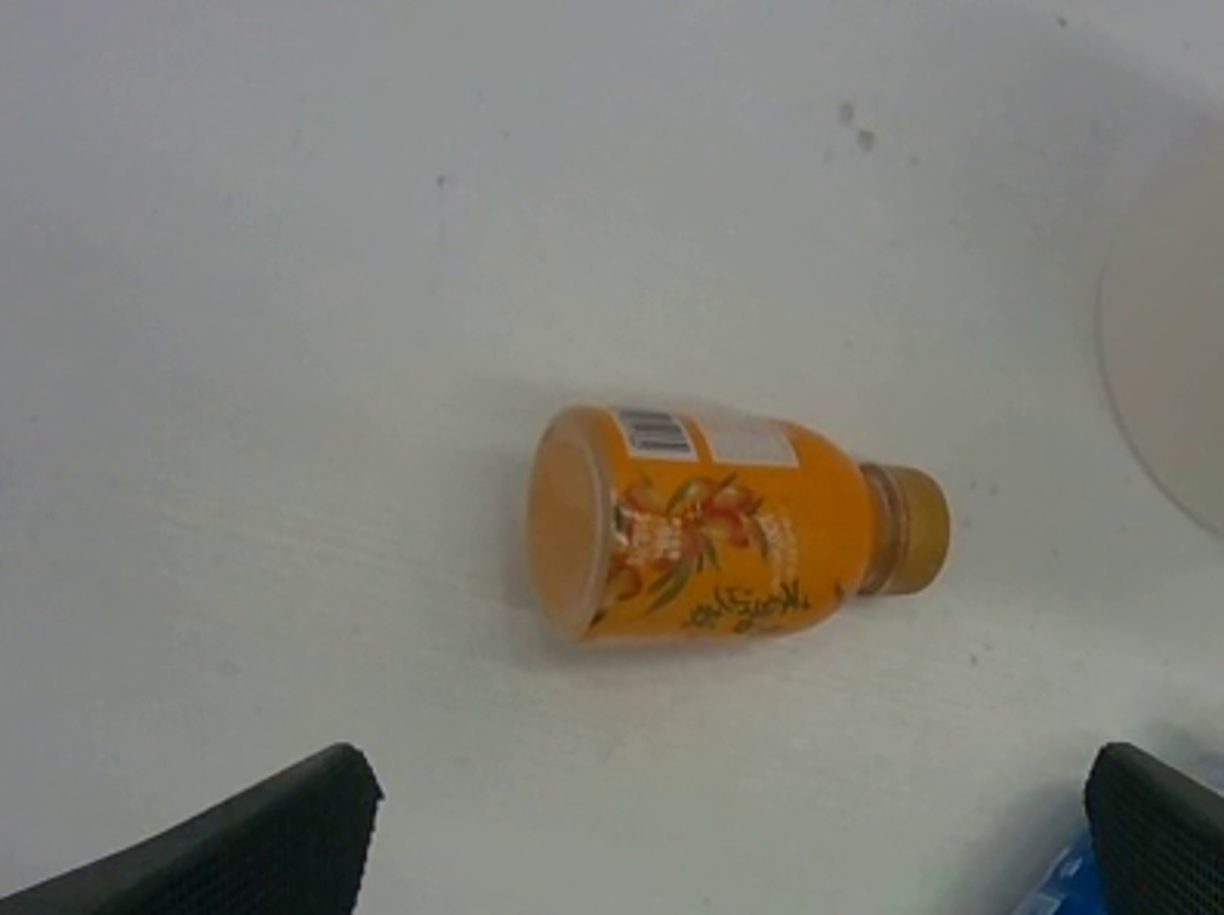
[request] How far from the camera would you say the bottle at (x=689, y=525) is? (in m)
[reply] Roughly 0.297 m from the viewpoint.
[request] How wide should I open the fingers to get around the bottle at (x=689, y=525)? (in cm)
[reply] About 5.8 cm, judging by the image.
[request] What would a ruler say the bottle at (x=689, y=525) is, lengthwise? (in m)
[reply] About 0.121 m, I think.
